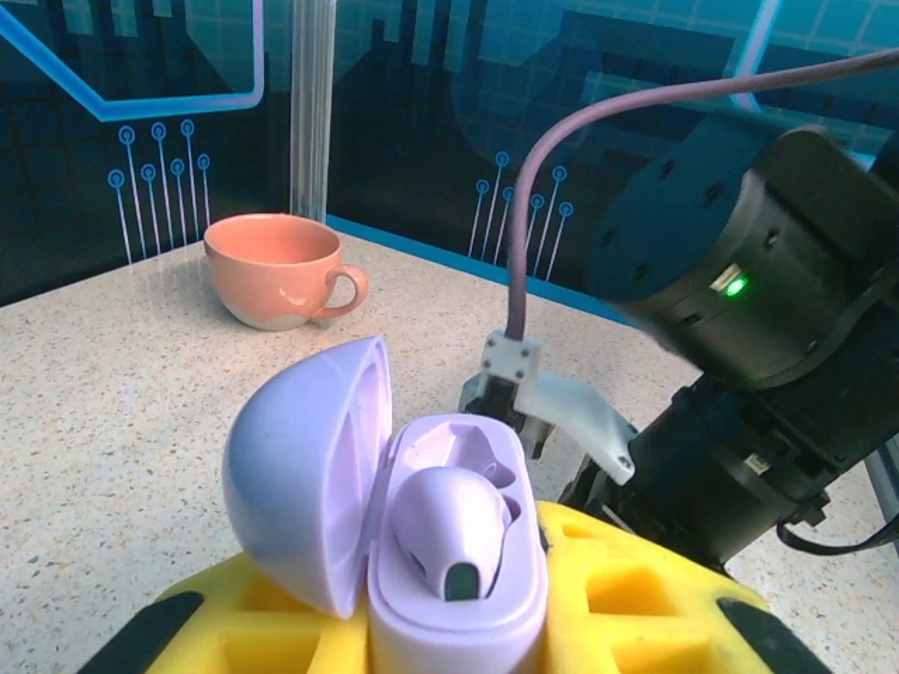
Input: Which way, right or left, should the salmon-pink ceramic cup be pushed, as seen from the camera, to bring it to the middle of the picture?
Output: right
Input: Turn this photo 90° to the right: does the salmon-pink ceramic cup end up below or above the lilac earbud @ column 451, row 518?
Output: above
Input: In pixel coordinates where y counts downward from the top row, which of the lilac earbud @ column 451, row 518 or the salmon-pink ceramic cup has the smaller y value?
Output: the salmon-pink ceramic cup
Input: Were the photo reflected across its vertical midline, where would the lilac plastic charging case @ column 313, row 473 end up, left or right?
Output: right
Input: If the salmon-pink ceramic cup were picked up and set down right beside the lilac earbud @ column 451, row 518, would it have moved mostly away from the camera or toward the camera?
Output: toward the camera
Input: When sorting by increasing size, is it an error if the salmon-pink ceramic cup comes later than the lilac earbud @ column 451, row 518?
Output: no
